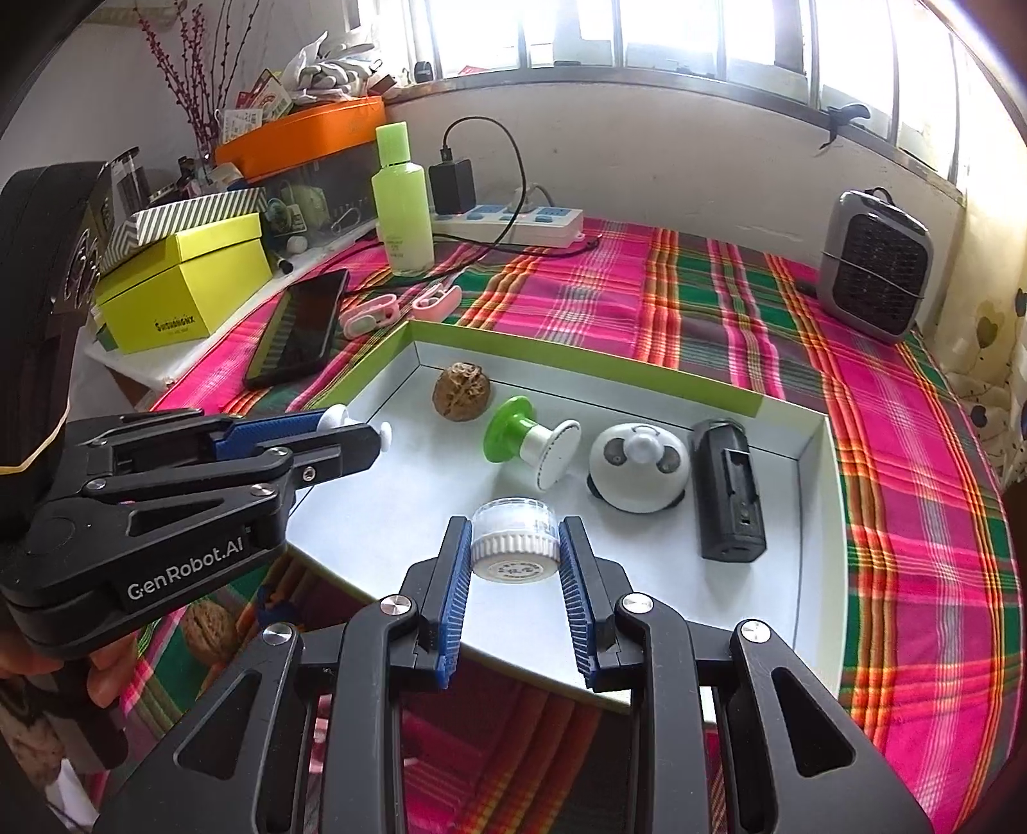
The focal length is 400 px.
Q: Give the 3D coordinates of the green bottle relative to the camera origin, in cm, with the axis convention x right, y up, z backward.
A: -9.8, 20.5, -30.4
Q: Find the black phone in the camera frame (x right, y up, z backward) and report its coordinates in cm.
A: -17.6, 8.5, -28.7
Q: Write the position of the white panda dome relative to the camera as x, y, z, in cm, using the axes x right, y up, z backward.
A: 5.4, -1.6, -15.9
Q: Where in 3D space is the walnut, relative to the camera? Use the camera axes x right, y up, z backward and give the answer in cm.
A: -2.4, 2.0, -19.4
